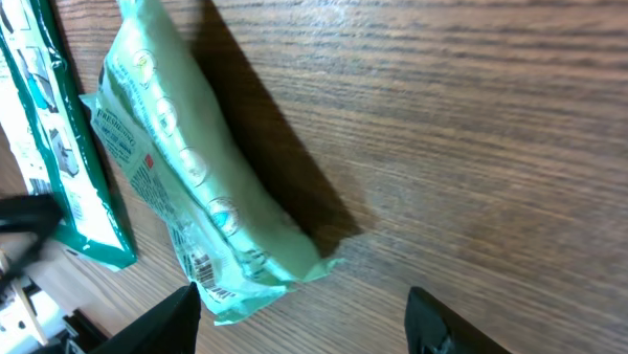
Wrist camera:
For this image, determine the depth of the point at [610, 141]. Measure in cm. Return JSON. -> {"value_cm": 7.4}
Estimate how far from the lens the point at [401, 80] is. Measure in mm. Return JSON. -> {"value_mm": 94}
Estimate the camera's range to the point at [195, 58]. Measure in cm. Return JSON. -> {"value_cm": 13.7}
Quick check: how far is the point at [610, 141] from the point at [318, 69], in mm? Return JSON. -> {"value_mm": 75}
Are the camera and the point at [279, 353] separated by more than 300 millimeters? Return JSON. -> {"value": false}
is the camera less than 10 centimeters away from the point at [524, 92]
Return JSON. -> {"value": true}
